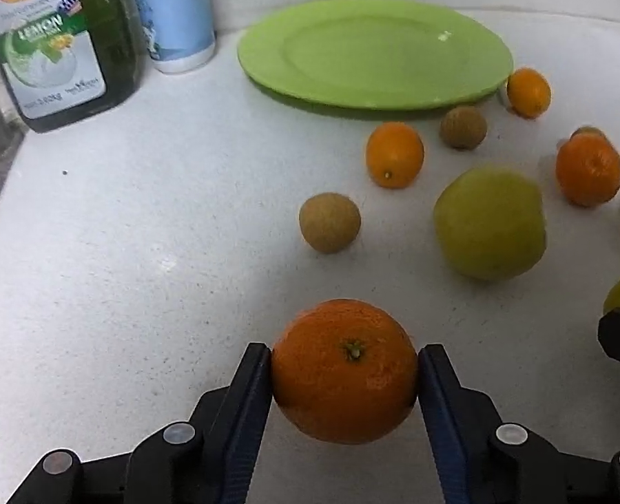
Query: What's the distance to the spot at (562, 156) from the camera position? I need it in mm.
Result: 198 mm
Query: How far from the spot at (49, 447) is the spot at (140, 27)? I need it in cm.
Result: 34.3 cm
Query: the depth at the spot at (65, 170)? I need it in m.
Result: 0.259 m
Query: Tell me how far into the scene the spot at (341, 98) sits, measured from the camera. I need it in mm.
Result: 251 mm
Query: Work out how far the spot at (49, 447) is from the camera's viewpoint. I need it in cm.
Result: 14.2 cm
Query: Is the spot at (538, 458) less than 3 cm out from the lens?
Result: no
